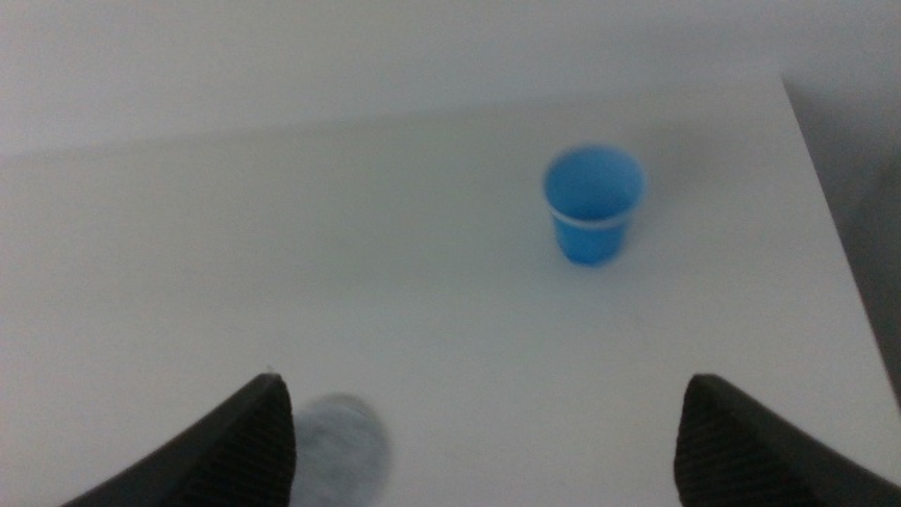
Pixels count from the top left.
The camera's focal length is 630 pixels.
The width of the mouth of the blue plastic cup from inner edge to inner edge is 6.2cm.
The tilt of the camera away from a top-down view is 34 degrees.
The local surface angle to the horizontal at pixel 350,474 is 3 degrees.
